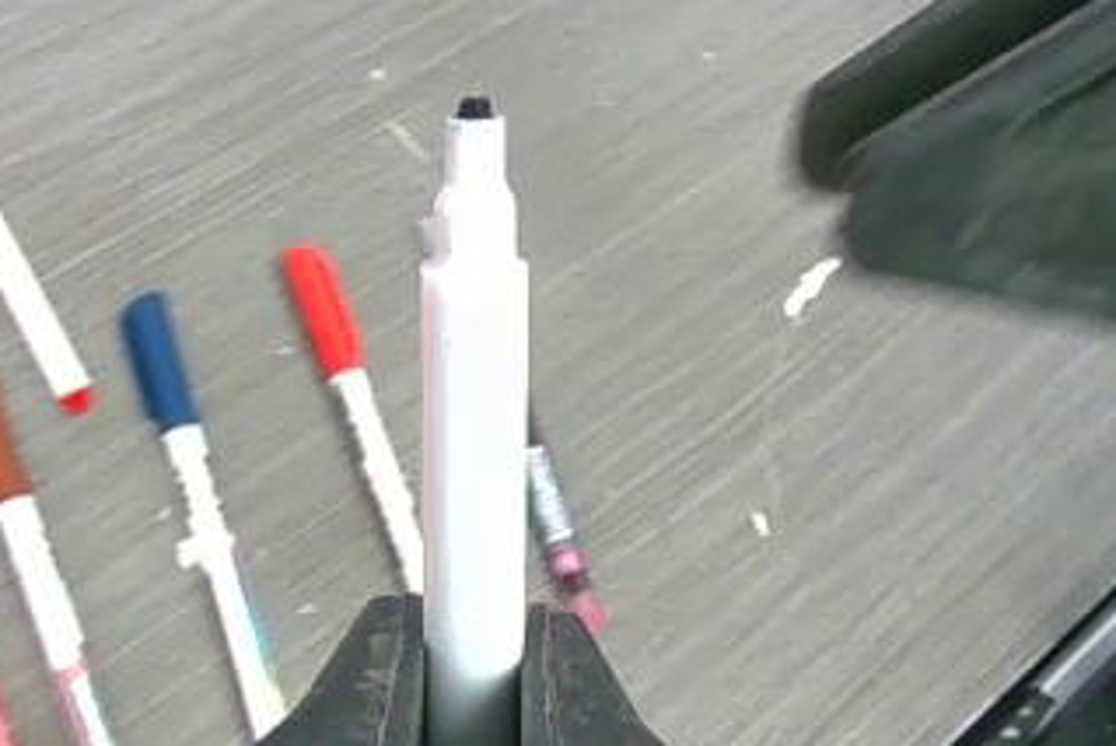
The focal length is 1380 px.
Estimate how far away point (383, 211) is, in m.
0.441
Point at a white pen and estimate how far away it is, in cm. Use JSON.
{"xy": [15, 281], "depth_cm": 39.2}
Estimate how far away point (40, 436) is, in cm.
39.0
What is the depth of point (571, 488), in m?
0.437
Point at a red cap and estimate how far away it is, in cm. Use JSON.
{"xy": [320, 299], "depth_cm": 41.6}
